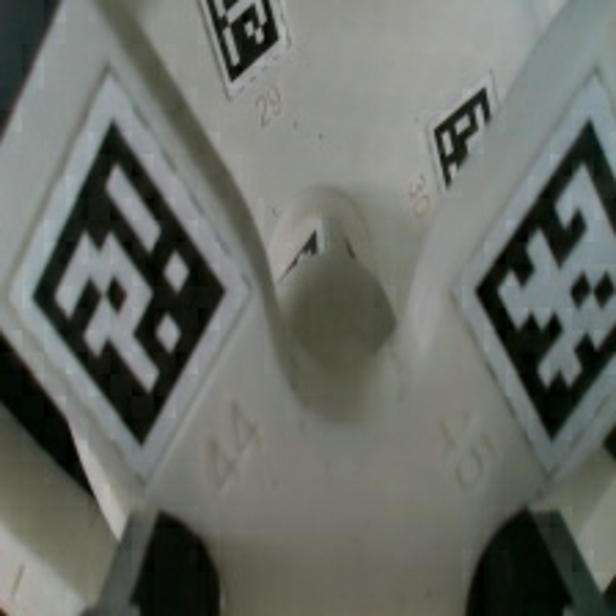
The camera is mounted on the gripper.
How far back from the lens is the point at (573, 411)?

6.5 centimetres

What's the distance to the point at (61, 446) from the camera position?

18.5 centimetres

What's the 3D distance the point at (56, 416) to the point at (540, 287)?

18.7 centimetres

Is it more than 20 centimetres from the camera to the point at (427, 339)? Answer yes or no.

No

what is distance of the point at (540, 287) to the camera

6.0 centimetres

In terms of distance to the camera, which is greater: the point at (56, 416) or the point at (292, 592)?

The point at (56, 416)

